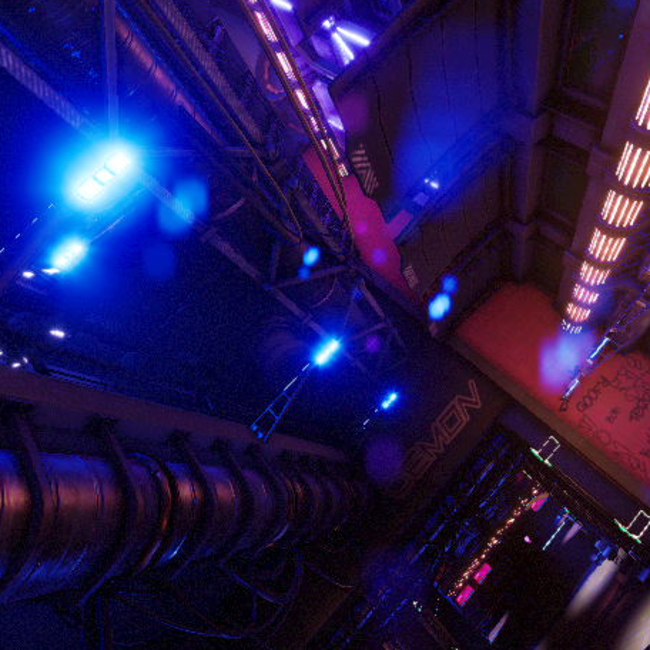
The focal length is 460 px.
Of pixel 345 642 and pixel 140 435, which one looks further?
pixel 345 642

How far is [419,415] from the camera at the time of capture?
20.6 meters

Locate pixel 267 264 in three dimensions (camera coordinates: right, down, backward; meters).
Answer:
(-1.36, -1.53, -11.24)

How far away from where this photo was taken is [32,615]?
1102 cm

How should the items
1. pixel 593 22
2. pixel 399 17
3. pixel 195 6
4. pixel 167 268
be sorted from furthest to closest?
pixel 167 268, pixel 195 6, pixel 593 22, pixel 399 17

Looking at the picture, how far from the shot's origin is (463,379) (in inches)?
802

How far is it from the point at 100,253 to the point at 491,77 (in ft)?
37.6

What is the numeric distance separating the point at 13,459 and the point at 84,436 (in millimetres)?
1870

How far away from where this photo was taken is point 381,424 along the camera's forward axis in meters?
21.2

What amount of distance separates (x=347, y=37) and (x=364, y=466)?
16824 millimetres

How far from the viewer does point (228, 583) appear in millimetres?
19716

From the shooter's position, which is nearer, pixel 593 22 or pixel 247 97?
pixel 593 22

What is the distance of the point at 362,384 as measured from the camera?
22275 mm

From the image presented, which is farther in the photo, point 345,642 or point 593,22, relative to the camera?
point 345,642

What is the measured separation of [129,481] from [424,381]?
15.7m

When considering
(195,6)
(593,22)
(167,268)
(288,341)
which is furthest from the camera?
(288,341)

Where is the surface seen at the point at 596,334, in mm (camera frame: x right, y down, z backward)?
(10723, 337, -17153)

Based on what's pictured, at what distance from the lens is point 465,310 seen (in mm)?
18942

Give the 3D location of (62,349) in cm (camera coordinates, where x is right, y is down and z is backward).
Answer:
(-466, 39, -876)

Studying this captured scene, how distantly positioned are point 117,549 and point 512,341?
15.6 m

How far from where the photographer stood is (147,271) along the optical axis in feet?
49.7

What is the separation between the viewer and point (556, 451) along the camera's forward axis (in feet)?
60.3

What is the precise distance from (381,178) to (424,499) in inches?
579
